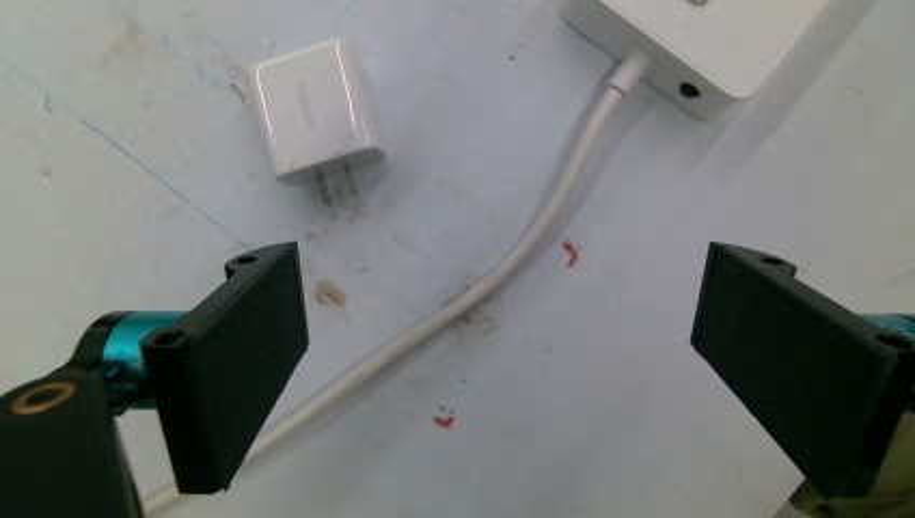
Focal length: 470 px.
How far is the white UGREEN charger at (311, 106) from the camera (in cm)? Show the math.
Actual size ≈ 5.1 cm
Edge pixels: (294, 52), (333, 170)
Size in pixels = √((333 − 294)² + (170 − 52)²) = 124 px
Distance from the camera = focal length × actual size / size in pixels = 470 × 5.1 / 124 = 19.3 cm
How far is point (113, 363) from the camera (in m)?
0.072
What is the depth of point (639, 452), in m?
0.214
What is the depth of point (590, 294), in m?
0.214
